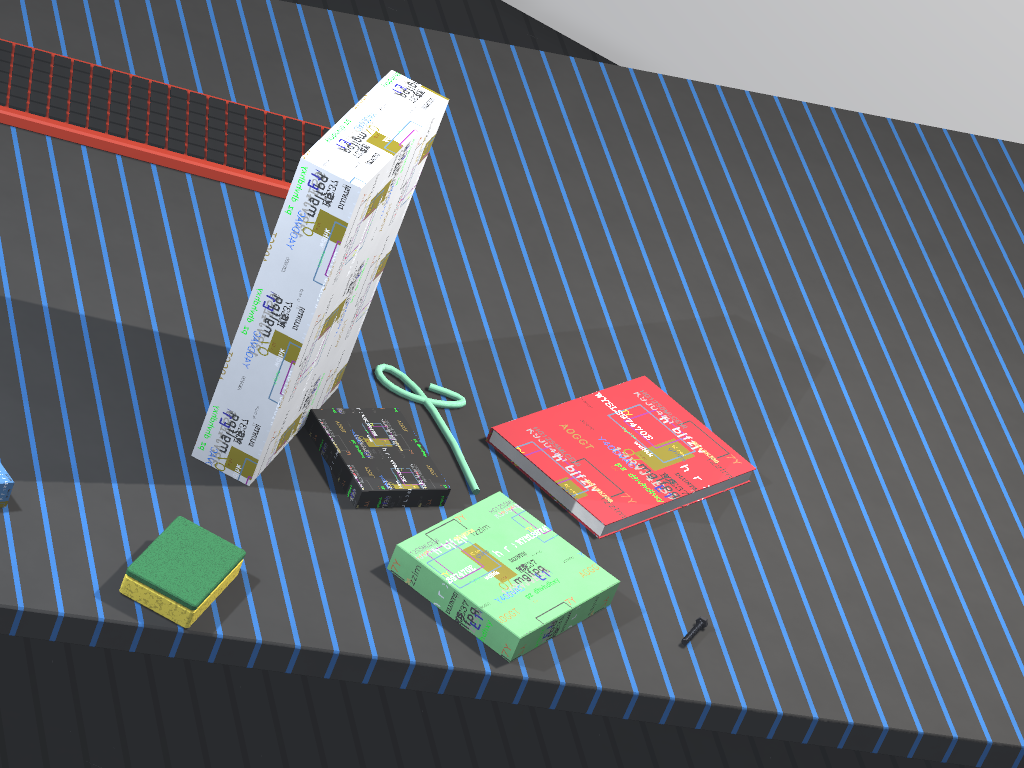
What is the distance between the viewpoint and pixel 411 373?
3.859 meters

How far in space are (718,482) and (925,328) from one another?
1.511ft

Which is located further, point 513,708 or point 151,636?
point 513,708

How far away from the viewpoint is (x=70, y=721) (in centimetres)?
448.4

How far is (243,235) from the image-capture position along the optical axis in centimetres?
395.1

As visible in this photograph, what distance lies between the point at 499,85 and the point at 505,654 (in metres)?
0.941

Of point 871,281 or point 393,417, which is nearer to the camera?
point 393,417

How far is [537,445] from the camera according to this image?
3803 mm

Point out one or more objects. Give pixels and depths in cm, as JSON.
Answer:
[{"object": "box", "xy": [503, 576], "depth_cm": 360.5}, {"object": "bolt", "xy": [695, 629], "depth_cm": 367.2}]

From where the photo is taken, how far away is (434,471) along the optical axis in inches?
146.00

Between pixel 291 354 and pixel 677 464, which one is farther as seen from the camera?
pixel 677 464

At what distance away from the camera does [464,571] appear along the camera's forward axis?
11.784 ft

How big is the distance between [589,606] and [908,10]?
2344mm

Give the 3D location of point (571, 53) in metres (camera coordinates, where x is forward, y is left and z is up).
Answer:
(6.025, -0.083, 0.462)

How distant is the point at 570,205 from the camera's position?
165.08 inches

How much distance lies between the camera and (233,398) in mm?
3602

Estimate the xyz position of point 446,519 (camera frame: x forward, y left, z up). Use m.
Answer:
(3.644, 0.055, -0.115)

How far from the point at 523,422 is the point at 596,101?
0.645 m
